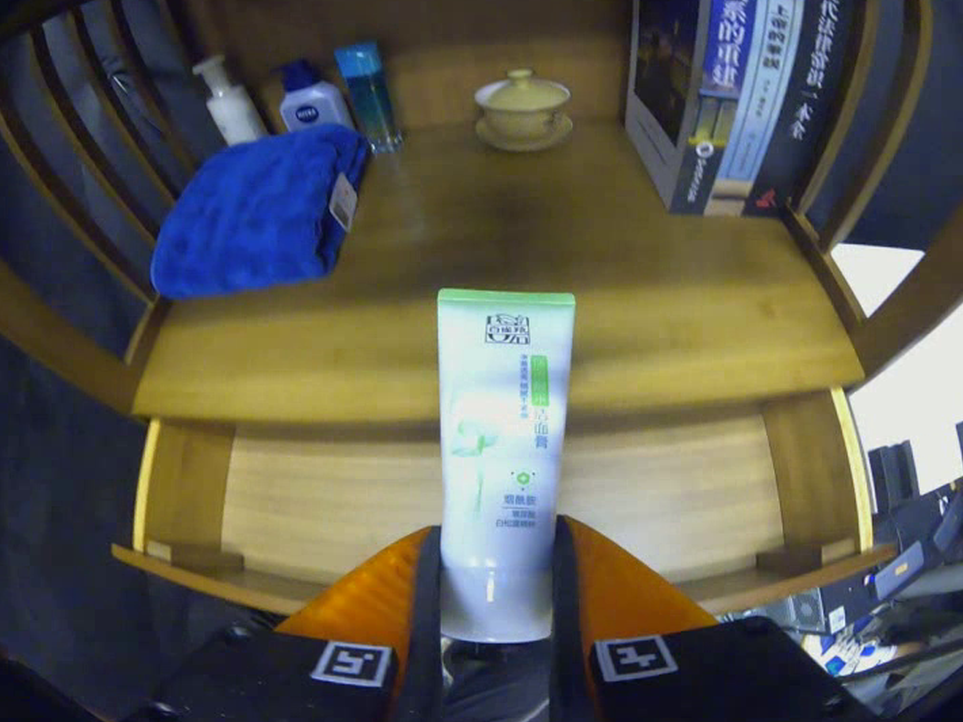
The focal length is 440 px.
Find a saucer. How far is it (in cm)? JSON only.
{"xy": [524, 145], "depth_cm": 38.7}
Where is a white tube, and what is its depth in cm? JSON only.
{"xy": [502, 433], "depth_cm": 12.0}
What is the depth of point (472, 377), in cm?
12.0
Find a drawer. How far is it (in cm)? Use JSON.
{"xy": [323, 501], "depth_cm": 36.5}
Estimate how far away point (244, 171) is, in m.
0.337
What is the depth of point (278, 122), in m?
0.415
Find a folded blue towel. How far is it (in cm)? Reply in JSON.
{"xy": [255, 213], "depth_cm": 30.9}
